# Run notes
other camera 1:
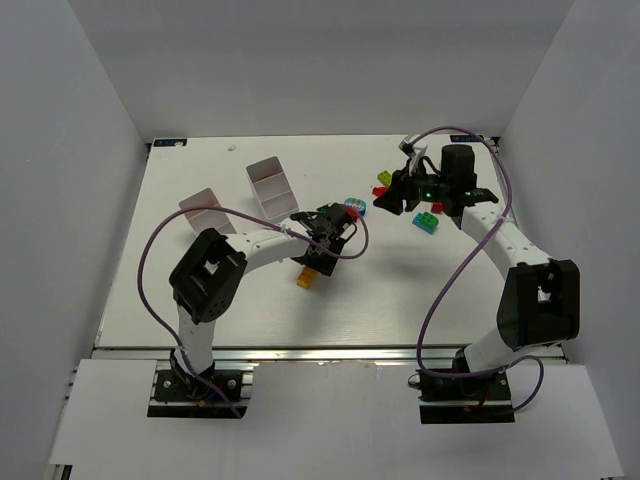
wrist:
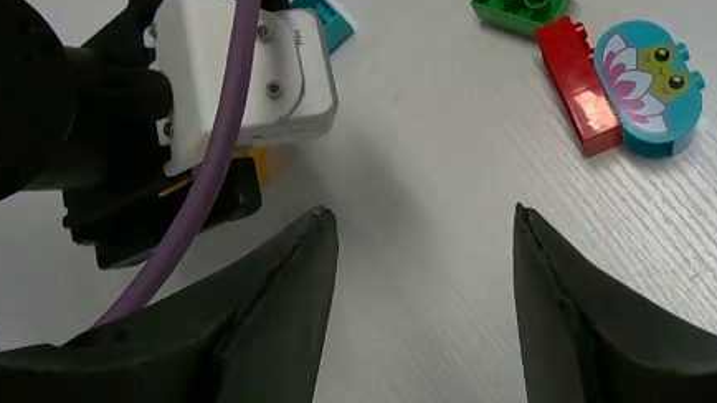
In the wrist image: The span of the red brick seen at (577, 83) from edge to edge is nineteen millimetres.
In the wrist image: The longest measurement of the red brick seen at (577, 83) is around sixty-nine millimetres.
